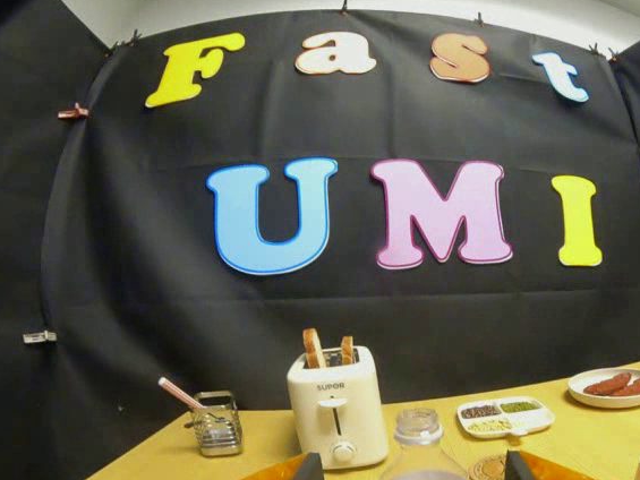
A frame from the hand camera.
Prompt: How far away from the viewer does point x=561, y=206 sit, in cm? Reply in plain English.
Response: The camera is separated from point x=561, y=206 by 86.4 cm.

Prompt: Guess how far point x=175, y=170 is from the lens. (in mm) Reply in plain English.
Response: Along the camera's viewing axis, point x=175, y=170 is 909 mm out.

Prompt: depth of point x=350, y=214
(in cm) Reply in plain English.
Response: Point x=350, y=214 appears at a camera distance of 86.2 cm.

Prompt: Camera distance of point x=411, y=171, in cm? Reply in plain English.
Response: From the lens, point x=411, y=171 is about 88.4 cm away.

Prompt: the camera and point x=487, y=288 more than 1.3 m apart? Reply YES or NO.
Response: NO

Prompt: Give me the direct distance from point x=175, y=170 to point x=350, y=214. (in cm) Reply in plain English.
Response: The direct distance between point x=175, y=170 and point x=350, y=214 works out to 48.0 cm.

